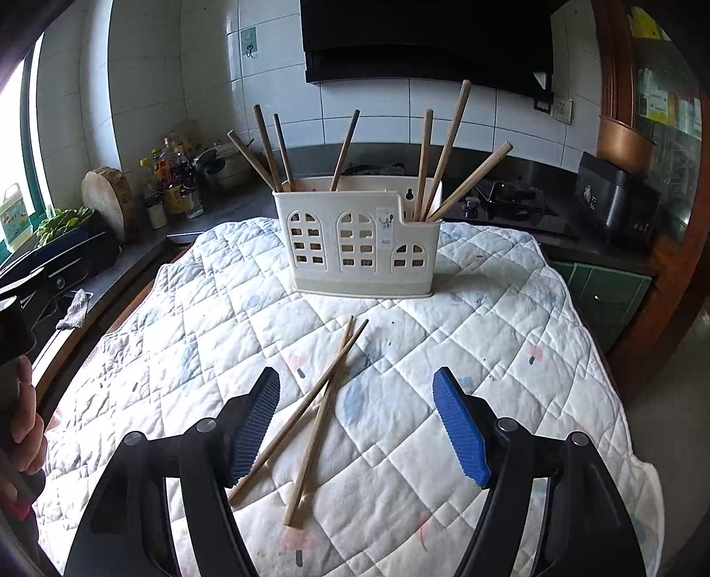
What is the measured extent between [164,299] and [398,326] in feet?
1.252

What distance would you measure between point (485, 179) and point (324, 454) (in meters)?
0.853

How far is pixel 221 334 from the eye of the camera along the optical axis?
319mm

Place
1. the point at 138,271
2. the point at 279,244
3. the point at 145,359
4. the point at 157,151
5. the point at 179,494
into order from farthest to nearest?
the point at 157,151 > the point at 138,271 > the point at 279,244 > the point at 145,359 > the point at 179,494

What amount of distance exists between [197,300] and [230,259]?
0.381ft

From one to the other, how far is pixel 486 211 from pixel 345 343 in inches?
23.08

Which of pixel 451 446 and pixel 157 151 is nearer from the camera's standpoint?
pixel 451 446

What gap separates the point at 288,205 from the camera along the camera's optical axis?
0.975 feet

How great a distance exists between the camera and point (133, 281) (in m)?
0.568

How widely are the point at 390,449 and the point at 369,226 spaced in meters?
0.229

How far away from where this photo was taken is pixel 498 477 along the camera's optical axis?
0.053 metres

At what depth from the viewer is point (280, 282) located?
401mm

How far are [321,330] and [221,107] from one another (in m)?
1.168

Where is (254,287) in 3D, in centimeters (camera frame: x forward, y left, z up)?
(39.2, 14.8, 2.3)

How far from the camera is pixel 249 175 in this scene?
0.953 meters

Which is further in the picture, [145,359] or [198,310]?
[198,310]

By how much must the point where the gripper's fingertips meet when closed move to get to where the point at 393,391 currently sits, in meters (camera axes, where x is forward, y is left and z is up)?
(0.123, -0.037, -0.049)

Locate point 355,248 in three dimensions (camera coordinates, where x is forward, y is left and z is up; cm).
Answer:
(31.8, -0.2, 6.4)

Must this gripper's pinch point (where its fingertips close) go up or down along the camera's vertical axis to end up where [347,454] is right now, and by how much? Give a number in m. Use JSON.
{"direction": "down", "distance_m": 0.091}

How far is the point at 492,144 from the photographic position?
828mm

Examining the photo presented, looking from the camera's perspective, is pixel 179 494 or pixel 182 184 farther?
pixel 182 184

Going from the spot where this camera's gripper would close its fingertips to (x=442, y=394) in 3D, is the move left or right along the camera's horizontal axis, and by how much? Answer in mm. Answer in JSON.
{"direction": "right", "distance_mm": 35}

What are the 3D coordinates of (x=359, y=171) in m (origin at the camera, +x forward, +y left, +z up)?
(0.800, -0.017, 0.418)

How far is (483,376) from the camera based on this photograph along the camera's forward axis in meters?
0.255

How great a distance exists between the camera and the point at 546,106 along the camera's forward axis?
0.649 m

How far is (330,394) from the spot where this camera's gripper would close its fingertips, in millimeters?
132

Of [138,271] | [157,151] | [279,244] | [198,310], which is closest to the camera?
[198,310]
